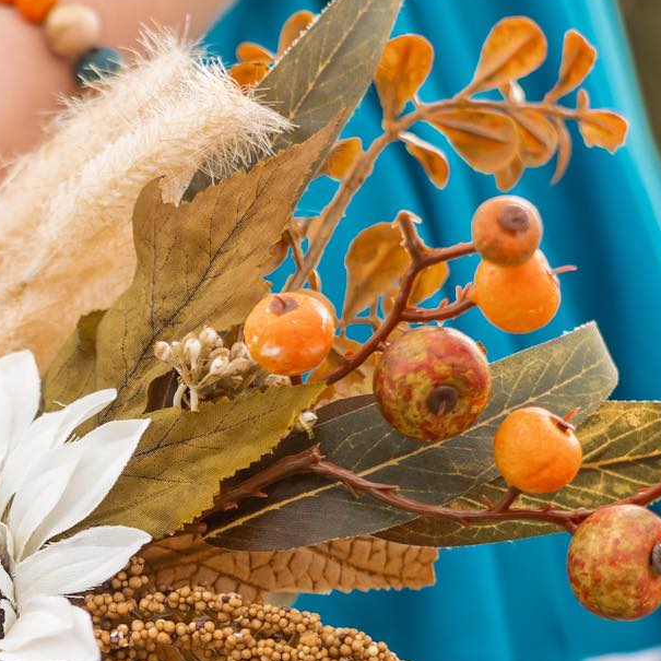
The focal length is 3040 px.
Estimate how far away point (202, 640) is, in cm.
62.4
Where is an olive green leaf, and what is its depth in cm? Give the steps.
Position in the image: (416, 460)
Edges: (224, 541), (609, 357)
Apparent size = √((609 - 224)² + (541 - 357)²) = 427 px
True size ≈ 9.0 cm
Distance from the camera = focal length × true size / apparent size = 3040 × 9.0 / 427 = 64.1 cm
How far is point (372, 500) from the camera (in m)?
0.637
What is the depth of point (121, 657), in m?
0.644
